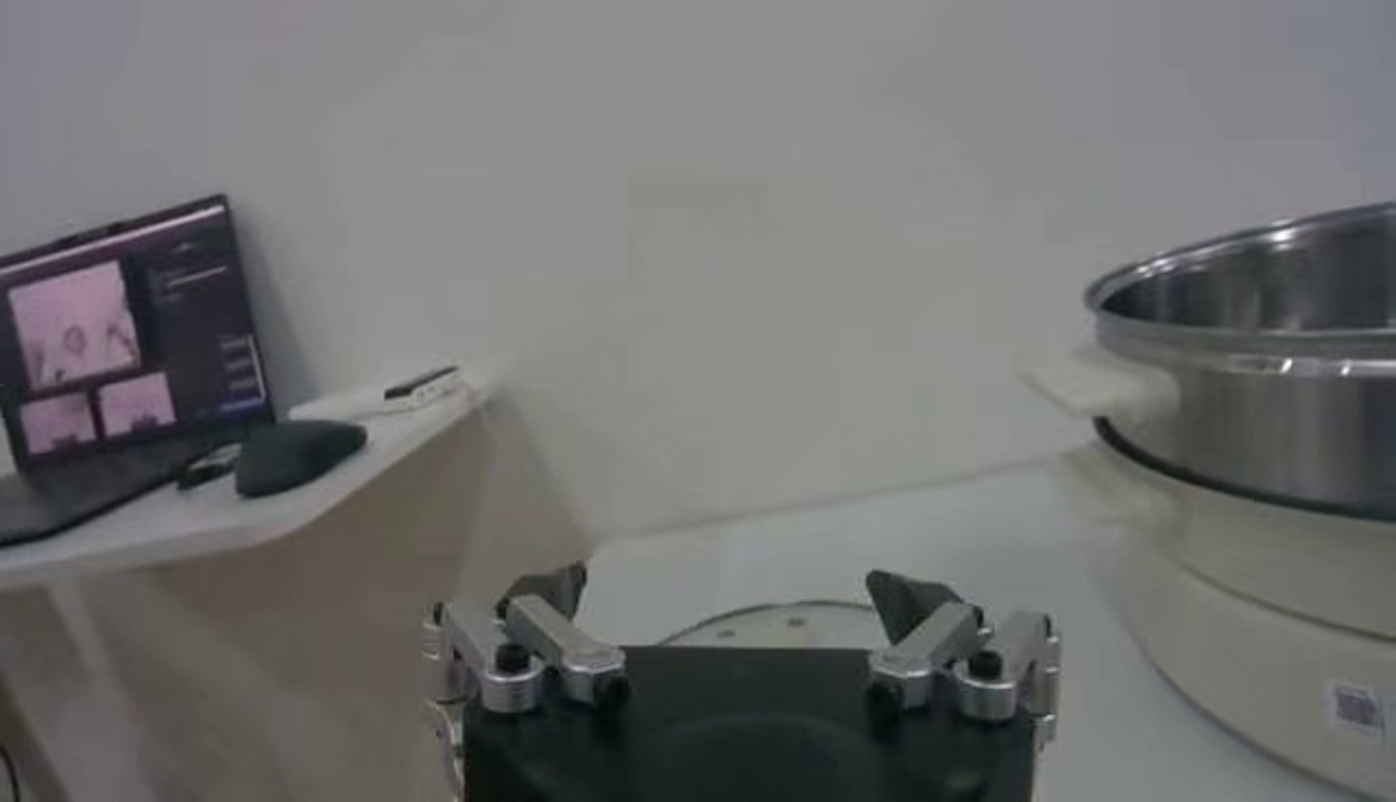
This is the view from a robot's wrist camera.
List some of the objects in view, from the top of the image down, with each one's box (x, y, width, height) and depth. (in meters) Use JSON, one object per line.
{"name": "laptop", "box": [0, 196, 275, 349], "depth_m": 0.808}
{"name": "white electric steamer pot", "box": [1027, 205, 369, 593], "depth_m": 0.284}
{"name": "black computer mouse", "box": [236, 421, 130, 76], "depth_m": 0.509}

